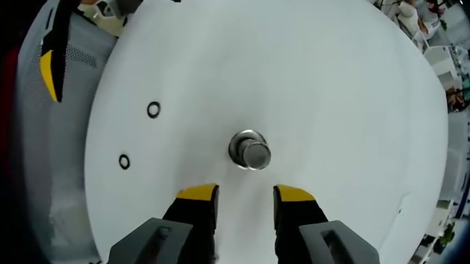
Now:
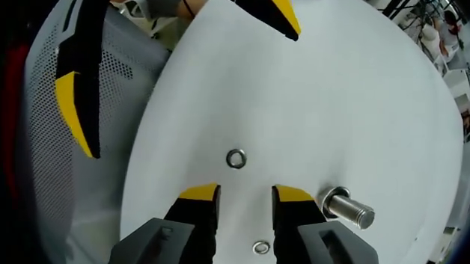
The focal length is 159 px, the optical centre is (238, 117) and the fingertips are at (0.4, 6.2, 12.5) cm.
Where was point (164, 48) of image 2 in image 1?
[112, 36]
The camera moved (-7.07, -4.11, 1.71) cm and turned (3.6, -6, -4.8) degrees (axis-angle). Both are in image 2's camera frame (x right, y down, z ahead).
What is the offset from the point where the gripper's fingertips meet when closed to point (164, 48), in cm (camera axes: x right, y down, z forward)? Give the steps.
Match in image 1: (112, 36)
Lens distortion: too large to triangulate
Depth ≈ 17.4 cm
Right of the camera ≈ -9.5 cm
Down from the camera ≈ -8.8 cm
Offset = (right, down, depth) - fingertips = (-9.5, -8.8, 17.4) - (0.4, 6.2, 12.5) = (-9.9, -15.0, 4.9) cm
Between the fingers? no
